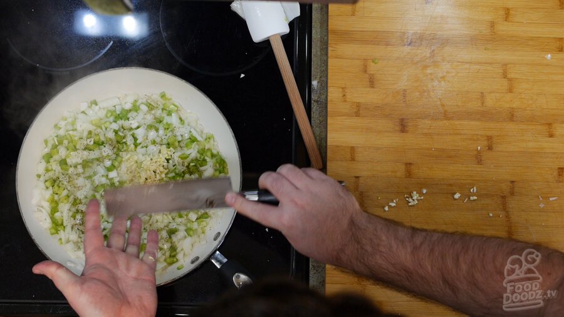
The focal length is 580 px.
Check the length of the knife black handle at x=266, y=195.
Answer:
12.5 centimeters
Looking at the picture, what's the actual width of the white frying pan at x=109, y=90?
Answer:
29.4 centimeters
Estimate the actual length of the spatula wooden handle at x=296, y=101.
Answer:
19.6 centimeters
